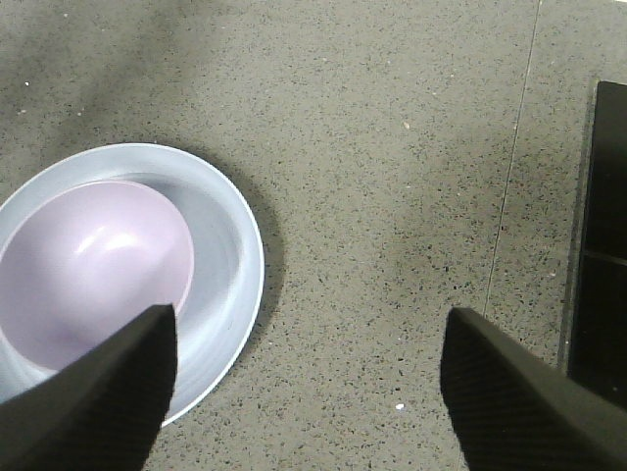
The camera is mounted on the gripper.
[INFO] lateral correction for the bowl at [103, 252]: left
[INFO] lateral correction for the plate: left
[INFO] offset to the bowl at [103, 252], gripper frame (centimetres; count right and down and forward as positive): (-16, 9, 25)
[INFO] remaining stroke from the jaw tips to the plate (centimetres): 21
